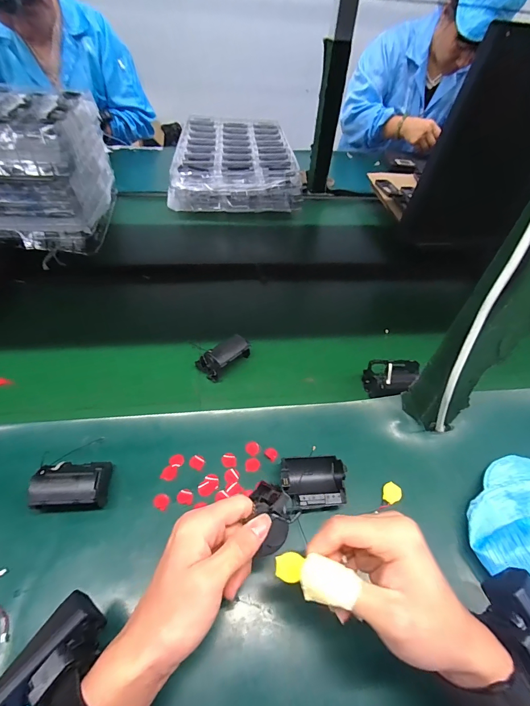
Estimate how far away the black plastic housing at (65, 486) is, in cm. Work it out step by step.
Edges: (28, 485), (110, 485)
Physical span: about 8.4 cm
Span in pixels = 110 - 28 = 82 px
Focal length: about 350 px
Distance from the camera = focal length * physical span / span in pixels = 350 * 8.4 / 82 = 35.9 cm
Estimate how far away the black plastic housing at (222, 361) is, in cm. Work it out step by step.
Edges: (202, 373), (245, 339)
Physical span: about 7.9 cm
Span in pixels = sqrt((245 - 202)^2 + (373 - 339)^2) = 55 px
Distance from the camera = focal length * physical span / span in pixels = 350 * 7.9 / 55 = 50.3 cm
